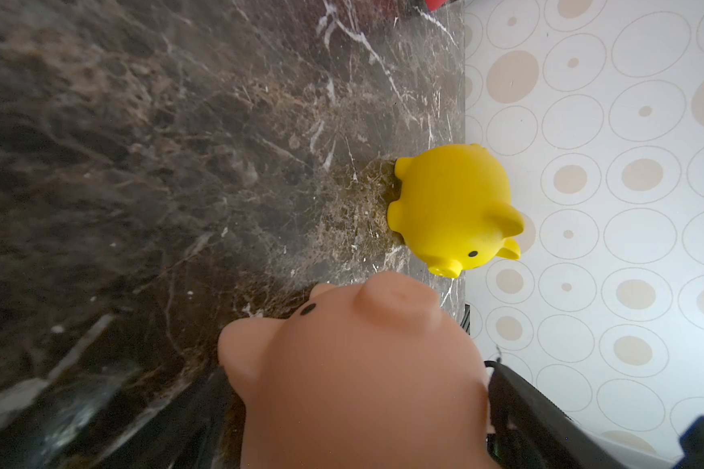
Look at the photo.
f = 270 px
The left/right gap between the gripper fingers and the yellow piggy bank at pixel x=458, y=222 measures 82 mm to the right.
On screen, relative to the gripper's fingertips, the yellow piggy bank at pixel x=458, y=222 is higher.
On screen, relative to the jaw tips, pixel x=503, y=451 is lower.
